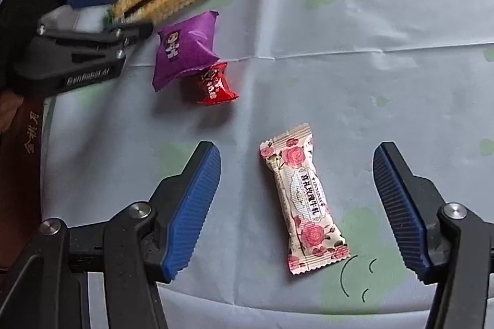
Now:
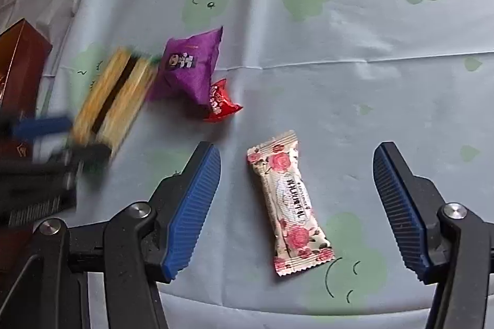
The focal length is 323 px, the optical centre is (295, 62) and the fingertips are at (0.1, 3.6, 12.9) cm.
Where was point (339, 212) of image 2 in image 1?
[355, 208]
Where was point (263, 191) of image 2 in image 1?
[277, 187]
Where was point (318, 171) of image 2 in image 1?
[333, 166]
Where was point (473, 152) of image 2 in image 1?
[493, 146]
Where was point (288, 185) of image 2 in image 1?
[302, 181]
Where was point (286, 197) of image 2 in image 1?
[300, 193]
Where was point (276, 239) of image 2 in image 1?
[290, 237]
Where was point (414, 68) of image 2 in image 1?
[431, 58]
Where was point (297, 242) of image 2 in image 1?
[311, 239]
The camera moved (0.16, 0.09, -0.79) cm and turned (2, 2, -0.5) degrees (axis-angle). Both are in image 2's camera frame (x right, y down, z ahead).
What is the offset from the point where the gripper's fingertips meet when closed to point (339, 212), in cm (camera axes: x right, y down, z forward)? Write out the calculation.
Match in image 1: (355, 208)
Lens distortion: too large to triangulate
Depth ≈ 17.2 cm
Right of the camera ≈ 2.6 cm
Down from the camera ≈ 8.7 cm
From the fingertips = (right, down, depth) - fingertips = (2.6, 8.7, 17.2) - (0.1, 3.6, 12.9) = (2.5, 5.1, 4.3) cm
Between the fingers? no
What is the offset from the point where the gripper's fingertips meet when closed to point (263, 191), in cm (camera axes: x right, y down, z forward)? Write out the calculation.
Match in image 1: (277, 187)
Lens distortion: small
Corrected for the turn = (277, 187) rotated by (-2, -2, 0.5) degrees = (264, 200)
Disparity in y = 200 - 191 = 9 px, too small to triangulate
Depth ≈ 17.8 cm
Right of the camera ≈ -1.9 cm
Down from the camera ≈ 7.5 cm
From the fingertips = (right, down, depth) - fingertips = (-1.9, 7.5, 17.8) - (0.1, 3.6, 12.9) = (-2.0, 3.9, 4.9) cm
Between the fingers? no
